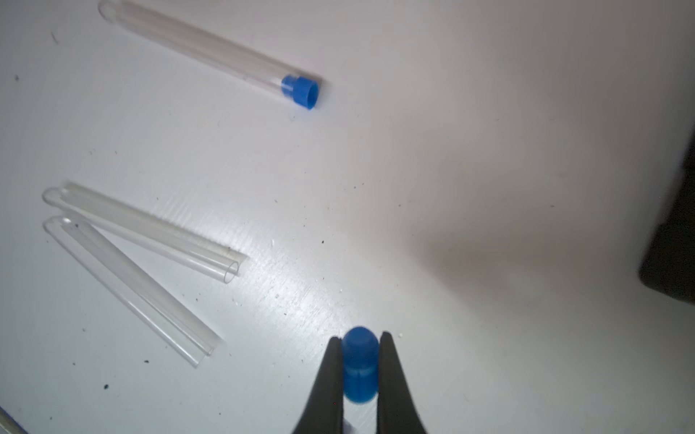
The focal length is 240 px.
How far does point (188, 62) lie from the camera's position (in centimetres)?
17.4

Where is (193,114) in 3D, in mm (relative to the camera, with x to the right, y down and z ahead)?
(-115, -66, 175)

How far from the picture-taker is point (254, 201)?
17.4 centimetres

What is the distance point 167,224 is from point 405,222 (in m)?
0.17

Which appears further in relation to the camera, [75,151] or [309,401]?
[75,151]

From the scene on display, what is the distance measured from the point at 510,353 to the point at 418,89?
17.8 centimetres

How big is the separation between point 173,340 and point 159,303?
1.11 inches

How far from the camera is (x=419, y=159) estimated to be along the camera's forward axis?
0.17 m

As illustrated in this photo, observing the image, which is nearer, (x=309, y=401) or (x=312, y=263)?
(x=309, y=401)

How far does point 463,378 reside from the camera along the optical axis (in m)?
0.17

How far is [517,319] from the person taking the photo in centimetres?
16.4

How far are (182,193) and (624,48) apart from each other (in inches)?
12.22

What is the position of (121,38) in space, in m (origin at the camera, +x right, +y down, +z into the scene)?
(-0.169, -0.118, 0.176)

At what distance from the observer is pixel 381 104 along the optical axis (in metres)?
0.17

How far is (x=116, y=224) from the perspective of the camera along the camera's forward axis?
0.18 meters

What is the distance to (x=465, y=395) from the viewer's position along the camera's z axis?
0.17 m

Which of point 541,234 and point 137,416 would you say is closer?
point 541,234

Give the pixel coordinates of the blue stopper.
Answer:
(361,368)
